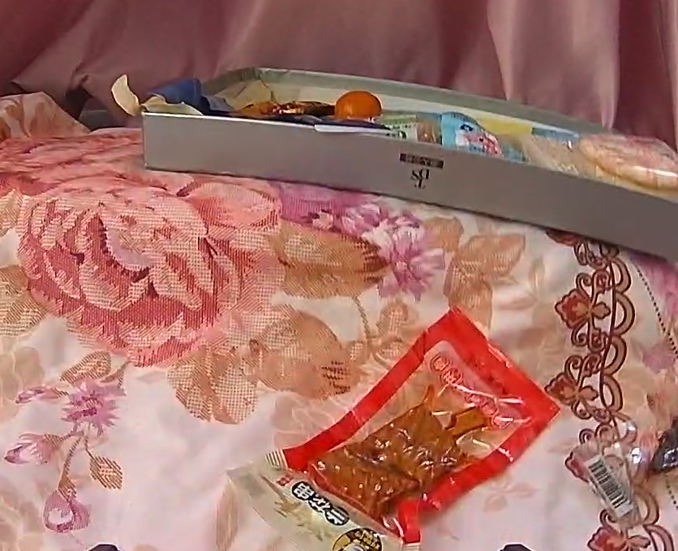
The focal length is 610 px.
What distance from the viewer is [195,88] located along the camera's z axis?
0.43 m

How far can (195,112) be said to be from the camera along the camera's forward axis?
13.35 inches

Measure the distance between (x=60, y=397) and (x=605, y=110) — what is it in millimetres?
543

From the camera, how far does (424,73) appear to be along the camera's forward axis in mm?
597

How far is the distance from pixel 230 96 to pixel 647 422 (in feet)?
1.32

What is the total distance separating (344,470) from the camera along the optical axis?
25.4cm

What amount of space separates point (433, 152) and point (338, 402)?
14.3 cm

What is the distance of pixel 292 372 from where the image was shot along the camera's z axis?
304 mm

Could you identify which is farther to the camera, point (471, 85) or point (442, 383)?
point (471, 85)

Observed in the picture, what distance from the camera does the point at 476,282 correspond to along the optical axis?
324 mm

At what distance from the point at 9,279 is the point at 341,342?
18.5cm

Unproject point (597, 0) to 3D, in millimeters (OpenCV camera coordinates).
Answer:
(234, -265, 485)

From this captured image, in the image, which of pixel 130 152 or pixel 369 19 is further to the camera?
pixel 369 19

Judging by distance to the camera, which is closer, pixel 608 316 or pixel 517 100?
pixel 608 316

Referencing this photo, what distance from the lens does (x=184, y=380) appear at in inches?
11.25

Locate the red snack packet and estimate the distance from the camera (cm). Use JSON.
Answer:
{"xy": [398, 443], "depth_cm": 26.7}

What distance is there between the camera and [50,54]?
473 millimetres

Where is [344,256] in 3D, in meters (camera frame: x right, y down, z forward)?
(0.003, -0.010, 0.320)
